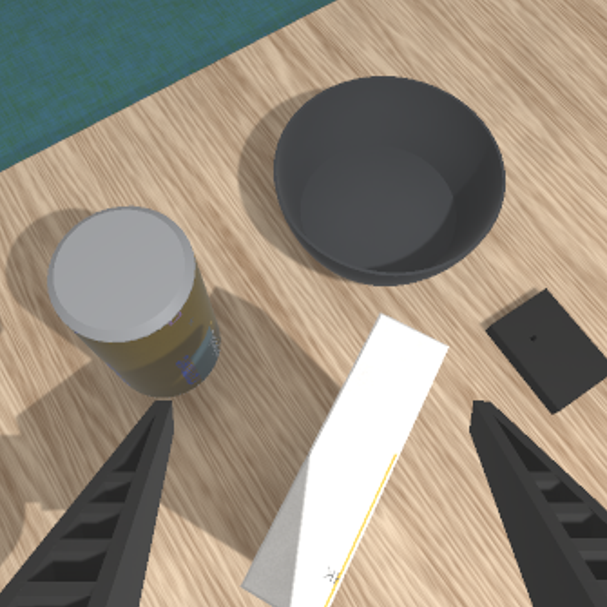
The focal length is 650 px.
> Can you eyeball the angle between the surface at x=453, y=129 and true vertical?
~14 deg.
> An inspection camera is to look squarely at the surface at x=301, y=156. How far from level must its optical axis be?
~19 deg.
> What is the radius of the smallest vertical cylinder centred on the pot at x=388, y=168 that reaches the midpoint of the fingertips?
~0.183 m.
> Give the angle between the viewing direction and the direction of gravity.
~20 deg.
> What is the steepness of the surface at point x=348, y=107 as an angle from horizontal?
~76 deg.
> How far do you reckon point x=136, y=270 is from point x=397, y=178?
~0.213 m.
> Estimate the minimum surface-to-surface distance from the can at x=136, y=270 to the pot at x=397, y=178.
~0.060 m.
